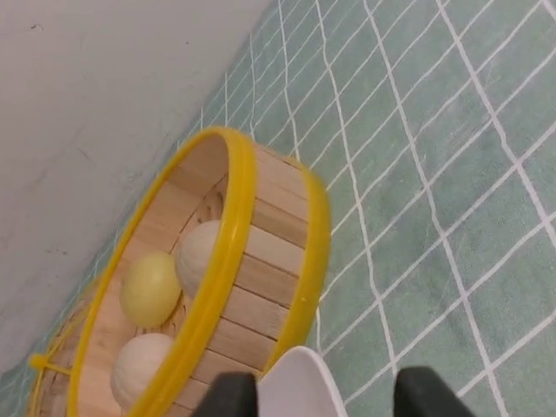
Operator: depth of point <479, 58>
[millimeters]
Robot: Depth: 412 mm.
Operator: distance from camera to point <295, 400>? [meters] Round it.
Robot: Roughly 0.39 m from the viewpoint.
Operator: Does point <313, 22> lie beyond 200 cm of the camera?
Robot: Nope
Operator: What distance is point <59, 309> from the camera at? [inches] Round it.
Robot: It's 40 in away.
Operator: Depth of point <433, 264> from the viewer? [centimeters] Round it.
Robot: Around 37 cm.
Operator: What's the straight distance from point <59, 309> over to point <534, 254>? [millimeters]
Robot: 808 mm
